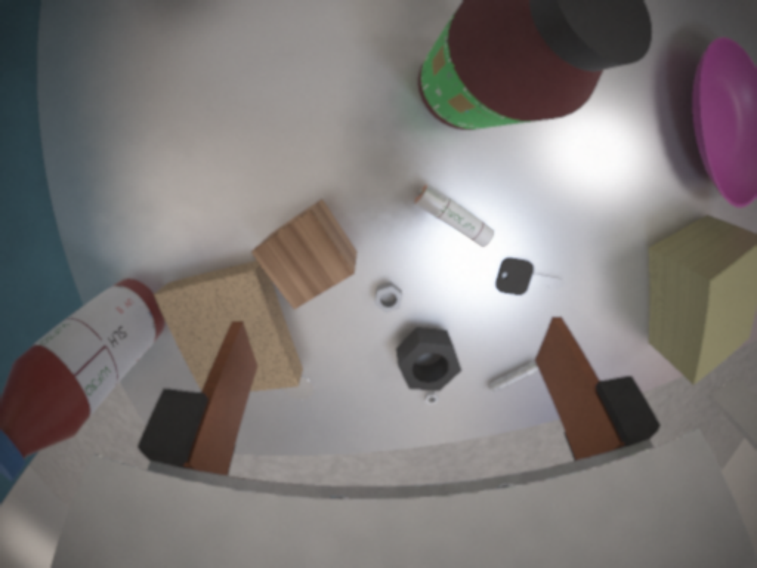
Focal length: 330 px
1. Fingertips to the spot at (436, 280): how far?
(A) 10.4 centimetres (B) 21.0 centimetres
A
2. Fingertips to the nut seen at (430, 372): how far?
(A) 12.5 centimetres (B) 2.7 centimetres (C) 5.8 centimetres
A
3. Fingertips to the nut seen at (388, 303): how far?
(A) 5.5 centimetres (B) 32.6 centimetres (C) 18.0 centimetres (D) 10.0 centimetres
D
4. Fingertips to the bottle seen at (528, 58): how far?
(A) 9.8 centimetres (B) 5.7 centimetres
A
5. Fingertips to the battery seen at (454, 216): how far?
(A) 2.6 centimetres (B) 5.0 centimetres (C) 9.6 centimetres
C
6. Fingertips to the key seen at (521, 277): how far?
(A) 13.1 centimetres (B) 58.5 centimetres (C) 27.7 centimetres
A
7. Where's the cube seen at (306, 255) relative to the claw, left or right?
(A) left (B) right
A
